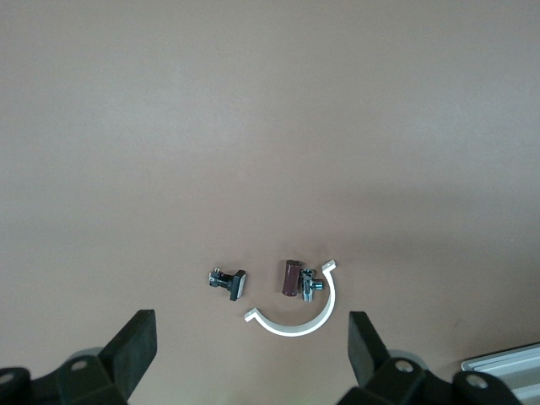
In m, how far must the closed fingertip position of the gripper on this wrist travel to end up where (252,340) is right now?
0.520

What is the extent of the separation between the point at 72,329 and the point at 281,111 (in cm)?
59.3

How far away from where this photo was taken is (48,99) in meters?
0.576

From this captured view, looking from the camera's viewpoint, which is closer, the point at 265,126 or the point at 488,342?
the point at 265,126

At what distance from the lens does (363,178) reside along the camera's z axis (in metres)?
0.581

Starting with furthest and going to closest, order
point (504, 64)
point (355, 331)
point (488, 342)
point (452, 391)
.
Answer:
1. point (488, 342)
2. point (504, 64)
3. point (355, 331)
4. point (452, 391)

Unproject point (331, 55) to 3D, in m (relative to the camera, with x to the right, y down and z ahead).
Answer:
(0.098, -0.254, 0.548)

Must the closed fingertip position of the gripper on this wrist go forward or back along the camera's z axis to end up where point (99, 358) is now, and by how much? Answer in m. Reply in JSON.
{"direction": "back", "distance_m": 0.049}

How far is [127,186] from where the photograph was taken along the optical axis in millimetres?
599

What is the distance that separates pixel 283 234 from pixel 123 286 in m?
0.329

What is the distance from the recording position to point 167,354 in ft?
2.146

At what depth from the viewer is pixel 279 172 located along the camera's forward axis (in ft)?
1.918

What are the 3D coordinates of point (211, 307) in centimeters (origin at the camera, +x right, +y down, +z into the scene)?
(-11.9, 19.7, 63.4)

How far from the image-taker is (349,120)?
0.565 m

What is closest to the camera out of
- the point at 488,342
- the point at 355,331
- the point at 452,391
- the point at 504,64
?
the point at 452,391

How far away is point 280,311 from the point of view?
63.0 cm

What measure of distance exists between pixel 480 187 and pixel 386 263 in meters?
0.214

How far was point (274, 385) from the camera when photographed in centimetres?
65.7

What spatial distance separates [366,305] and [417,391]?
0.562 metres

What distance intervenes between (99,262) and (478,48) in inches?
30.59

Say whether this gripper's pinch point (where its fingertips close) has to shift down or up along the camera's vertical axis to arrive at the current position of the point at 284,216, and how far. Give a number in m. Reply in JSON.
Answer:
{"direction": "up", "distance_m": 0.043}

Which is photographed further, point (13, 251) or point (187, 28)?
point (13, 251)

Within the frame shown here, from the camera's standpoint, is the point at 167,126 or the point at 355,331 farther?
the point at 167,126

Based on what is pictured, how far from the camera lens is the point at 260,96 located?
564 millimetres

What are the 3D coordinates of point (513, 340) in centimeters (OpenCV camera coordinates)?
(46.5, 25.9, 62.6)

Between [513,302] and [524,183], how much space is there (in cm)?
22.6

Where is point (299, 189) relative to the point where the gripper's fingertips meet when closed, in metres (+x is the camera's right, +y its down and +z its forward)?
(0.059, -0.092, 0.425)
